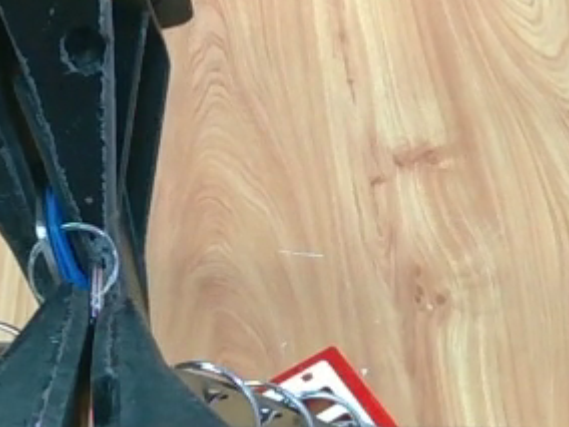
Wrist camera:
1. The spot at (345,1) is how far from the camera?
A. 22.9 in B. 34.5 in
A
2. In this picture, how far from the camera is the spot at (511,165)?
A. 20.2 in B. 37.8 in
A
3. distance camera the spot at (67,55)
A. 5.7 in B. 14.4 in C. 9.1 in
A
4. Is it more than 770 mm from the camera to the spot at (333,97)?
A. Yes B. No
B
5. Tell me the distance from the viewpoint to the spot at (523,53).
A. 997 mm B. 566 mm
B
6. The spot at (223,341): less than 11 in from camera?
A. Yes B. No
B
